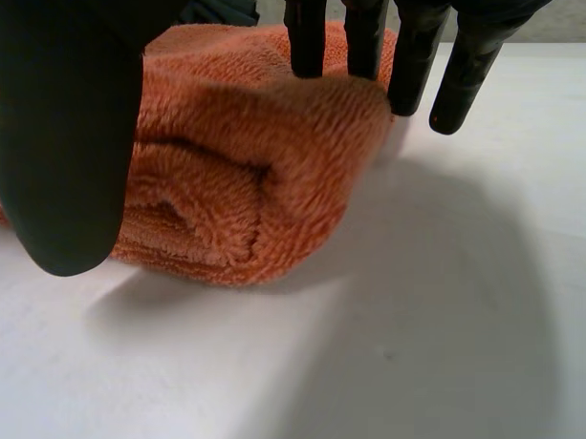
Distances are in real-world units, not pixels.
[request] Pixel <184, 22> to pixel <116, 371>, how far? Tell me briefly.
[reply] Just about 0.516 meters.
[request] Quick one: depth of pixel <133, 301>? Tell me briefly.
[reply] 0.127 meters, roughly.
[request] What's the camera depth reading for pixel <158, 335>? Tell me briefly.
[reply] 0.116 meters or so.
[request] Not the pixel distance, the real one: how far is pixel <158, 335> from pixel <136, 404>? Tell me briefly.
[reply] I get 0.021 meters.
